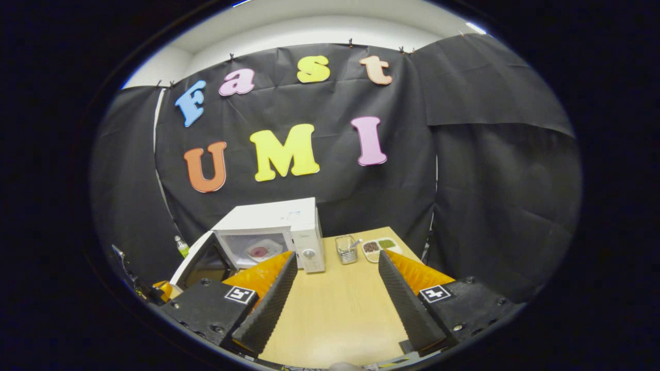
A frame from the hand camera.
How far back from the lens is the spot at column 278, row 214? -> 61.4cm
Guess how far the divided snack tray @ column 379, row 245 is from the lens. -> 67.7cm
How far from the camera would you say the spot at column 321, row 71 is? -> 72.2cm
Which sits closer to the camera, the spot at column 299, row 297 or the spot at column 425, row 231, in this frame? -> the spot at column 299, row 297
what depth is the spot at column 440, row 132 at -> 78.8cm
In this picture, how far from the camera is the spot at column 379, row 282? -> 47.6cm
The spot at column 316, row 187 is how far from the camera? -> 88.9cm
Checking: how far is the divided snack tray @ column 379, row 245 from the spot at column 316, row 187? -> 47.2cm
